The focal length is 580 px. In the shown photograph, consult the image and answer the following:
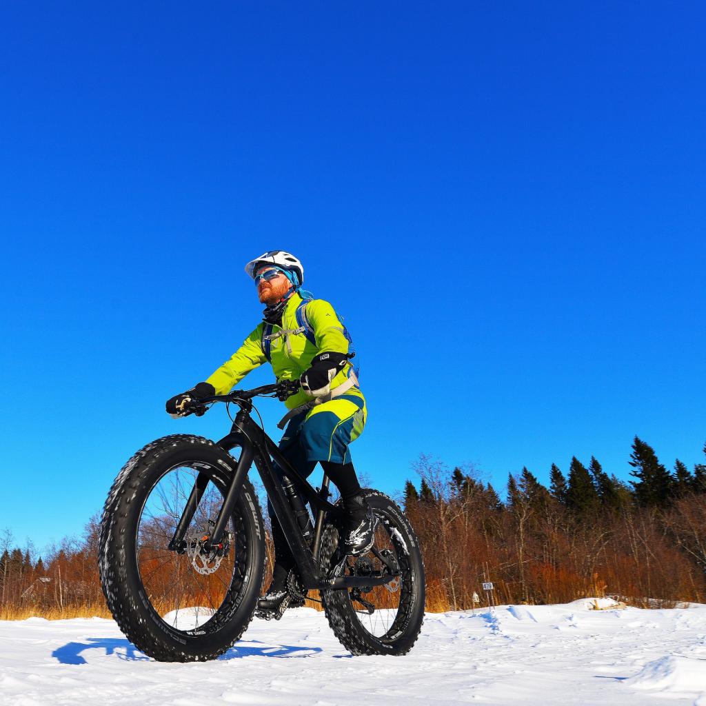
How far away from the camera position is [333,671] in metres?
2.48

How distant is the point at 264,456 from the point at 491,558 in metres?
29.1

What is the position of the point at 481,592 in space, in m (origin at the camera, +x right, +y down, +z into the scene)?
(5.14, 9.58, 23.25)

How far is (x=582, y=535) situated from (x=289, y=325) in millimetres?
42759

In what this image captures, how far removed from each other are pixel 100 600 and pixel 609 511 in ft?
189

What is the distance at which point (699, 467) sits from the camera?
62656 millimetres

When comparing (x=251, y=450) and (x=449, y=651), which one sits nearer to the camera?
(x=251, y=450)

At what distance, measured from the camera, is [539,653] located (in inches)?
133

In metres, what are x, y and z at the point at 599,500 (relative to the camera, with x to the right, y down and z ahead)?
(29.20, 17.52, 68.88)

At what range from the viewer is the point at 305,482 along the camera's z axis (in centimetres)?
349

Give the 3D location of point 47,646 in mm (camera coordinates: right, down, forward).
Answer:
(-1917, 1843, 3652)

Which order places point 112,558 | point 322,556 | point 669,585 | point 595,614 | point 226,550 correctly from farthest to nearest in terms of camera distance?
point 669,585
point 595,614
point 322,556
point 226,550
point 112,558

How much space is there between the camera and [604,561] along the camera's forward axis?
3662 centimetres

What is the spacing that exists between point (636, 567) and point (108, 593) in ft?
101

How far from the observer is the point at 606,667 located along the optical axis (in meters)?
2.59

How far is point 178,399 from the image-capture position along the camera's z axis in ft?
10.5

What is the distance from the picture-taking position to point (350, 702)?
1.67 metres

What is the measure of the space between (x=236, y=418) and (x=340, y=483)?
2.56ft

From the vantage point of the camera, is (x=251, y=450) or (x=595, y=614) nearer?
(x=251, y=450)

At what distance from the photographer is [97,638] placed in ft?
14.0

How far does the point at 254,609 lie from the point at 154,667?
71cm

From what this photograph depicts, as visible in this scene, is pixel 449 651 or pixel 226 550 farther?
pixel 449 651

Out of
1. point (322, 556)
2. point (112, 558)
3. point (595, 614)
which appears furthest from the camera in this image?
point (595, 614)
